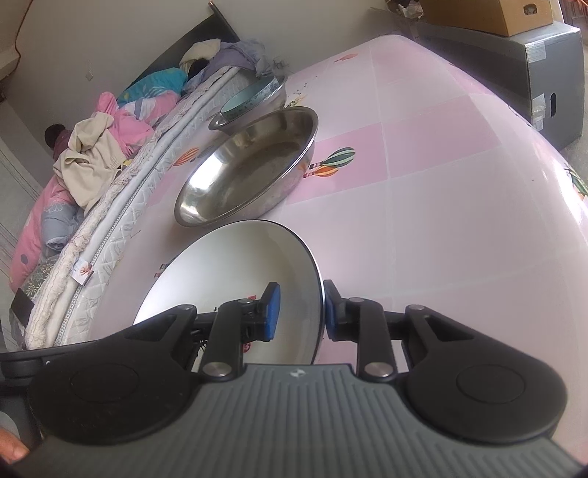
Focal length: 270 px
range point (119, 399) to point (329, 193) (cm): 22.3
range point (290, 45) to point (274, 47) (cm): 12.2
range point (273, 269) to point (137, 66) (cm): 253.5
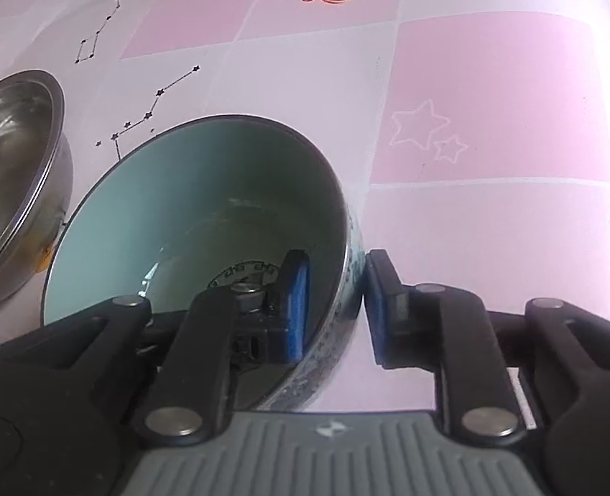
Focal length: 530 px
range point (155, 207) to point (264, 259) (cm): 4.2
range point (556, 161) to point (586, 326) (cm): 12.3
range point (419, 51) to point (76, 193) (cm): 20.6
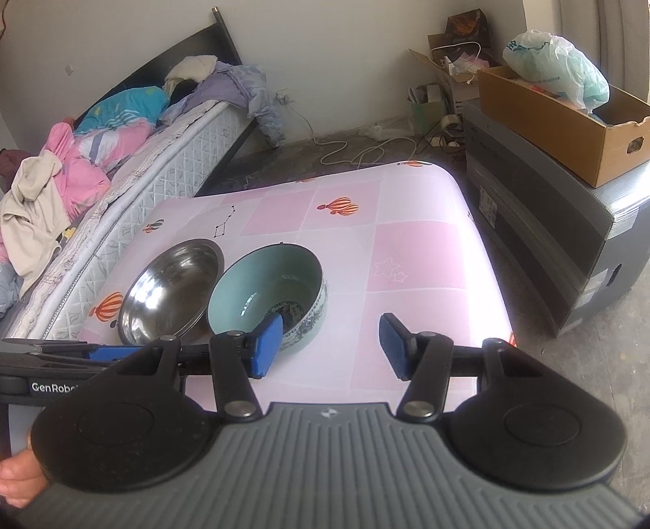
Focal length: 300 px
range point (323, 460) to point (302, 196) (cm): 44.0
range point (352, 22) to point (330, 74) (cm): 33.5
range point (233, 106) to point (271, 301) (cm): 140.6
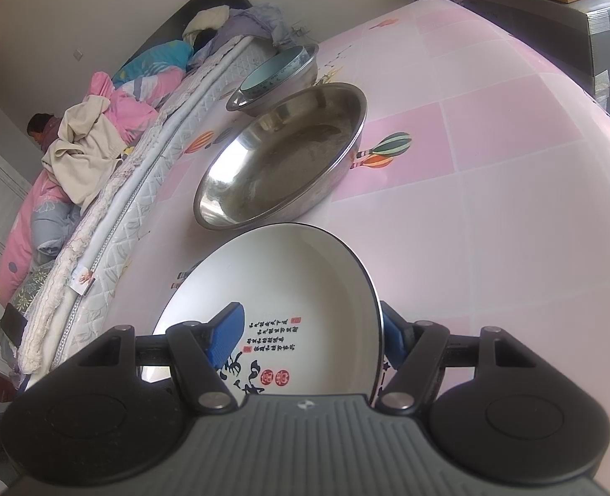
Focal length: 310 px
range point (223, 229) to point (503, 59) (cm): 31.8
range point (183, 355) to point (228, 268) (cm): 13.1
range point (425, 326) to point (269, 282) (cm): 11.3
